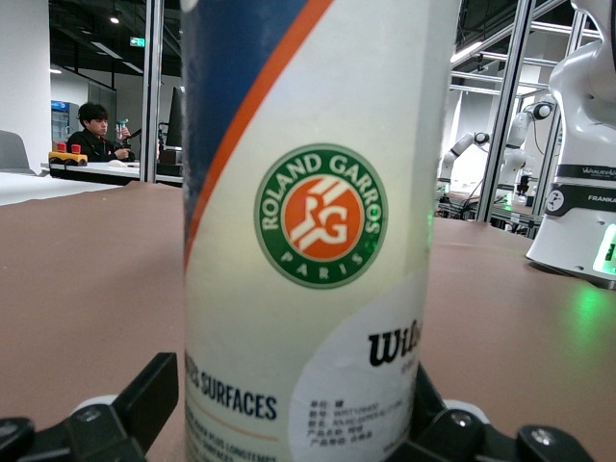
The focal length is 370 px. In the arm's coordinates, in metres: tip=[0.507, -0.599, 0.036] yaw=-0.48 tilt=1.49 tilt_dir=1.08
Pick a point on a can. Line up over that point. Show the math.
Can: at (315, 108)
Going straight down, the gripper lands at: (279, 457)
Error right in the picture ≈ 0.001 m
Error up in the picture ≈ -0.073 m (measured parallel to the ground, though from here the point appears above the landing spot)
Picture right, in the arm's axes = (cos(yaw), sin(yaw)) = (cos(-0.48), sin(-0.48)) = (0.887, -0.462)
Picture up, in the arm's axes = (-sin(yaw), cos(yaw)) = (0.462, 0.887)
Move = error right · picture right + error up · picture up = 0.001 · (0.887, -0.462) + (-0.073) · (0.462, 0.887) = (-0.033, -0.065) m
Goal = tip + move = (0.507, -0.599) + (-0.033, -0.065) = (0.474, -0.664) m
Distance to move = √((-0.033)² + (-0.065)²) = 0.073 m
Lined up already (within 0.02 m)? 0.073 ≥ 0.02, so no
